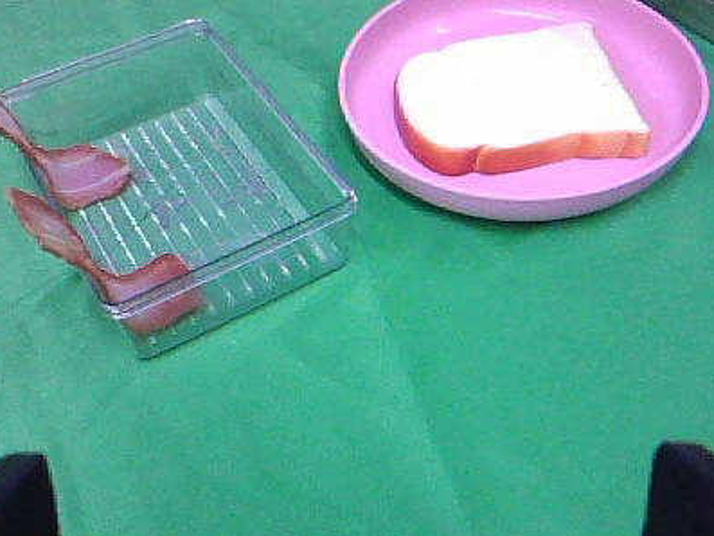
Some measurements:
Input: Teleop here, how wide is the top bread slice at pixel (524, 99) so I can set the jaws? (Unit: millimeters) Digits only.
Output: 132
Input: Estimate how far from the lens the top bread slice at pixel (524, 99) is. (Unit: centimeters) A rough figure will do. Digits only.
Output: 51
